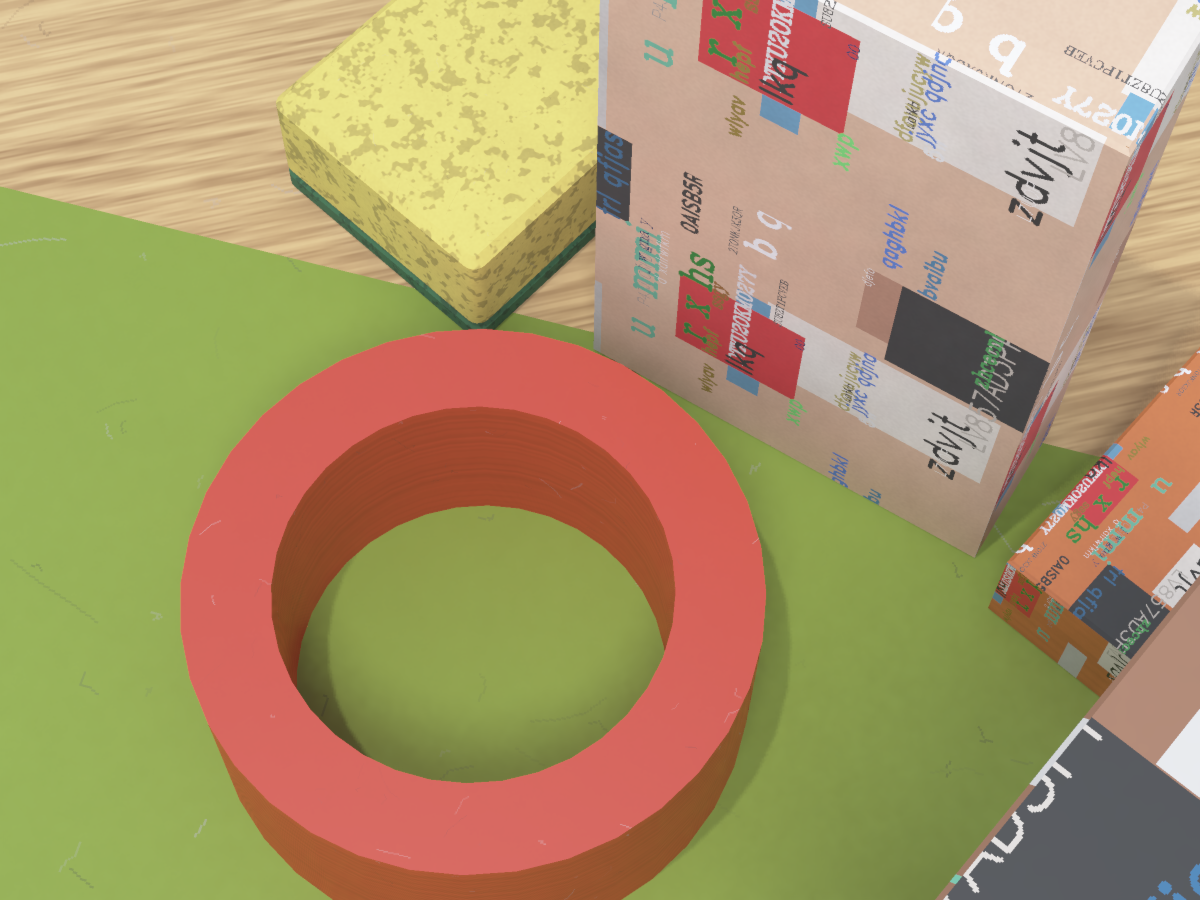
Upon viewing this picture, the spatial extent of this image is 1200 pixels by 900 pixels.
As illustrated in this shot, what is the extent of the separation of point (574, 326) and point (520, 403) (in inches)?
2.57

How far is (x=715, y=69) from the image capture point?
1.376 ft

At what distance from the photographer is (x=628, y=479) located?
18.83 inches

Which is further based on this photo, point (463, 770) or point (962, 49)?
point (463, 770)

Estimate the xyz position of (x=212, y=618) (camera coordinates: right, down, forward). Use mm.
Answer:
(-72, 31, 461)

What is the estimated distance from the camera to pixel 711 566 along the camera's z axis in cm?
46.7

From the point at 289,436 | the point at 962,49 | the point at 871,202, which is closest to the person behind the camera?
the point at 962,49

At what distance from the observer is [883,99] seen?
39.9 cm

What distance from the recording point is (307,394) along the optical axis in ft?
1.579

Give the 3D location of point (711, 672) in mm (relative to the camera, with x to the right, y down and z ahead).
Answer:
(21, 41, 458)

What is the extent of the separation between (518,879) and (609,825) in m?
0.019

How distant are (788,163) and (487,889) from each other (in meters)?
0.142

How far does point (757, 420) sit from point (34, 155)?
0.578 feet

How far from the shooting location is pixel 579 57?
0.532 meters

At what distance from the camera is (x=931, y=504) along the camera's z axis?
0.510 m

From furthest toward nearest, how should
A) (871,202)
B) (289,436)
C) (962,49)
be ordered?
1. (289,436)
2. (871,202)
3. (962,49)

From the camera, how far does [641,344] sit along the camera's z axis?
1.719 ft

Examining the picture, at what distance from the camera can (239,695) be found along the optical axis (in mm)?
455

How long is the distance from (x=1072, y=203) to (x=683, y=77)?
0.074 m

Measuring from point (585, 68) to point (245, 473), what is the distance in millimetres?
122

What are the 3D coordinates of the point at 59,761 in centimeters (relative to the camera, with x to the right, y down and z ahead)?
(-10.9, 6.3, 49.9)

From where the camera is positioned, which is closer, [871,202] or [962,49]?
[962,49]
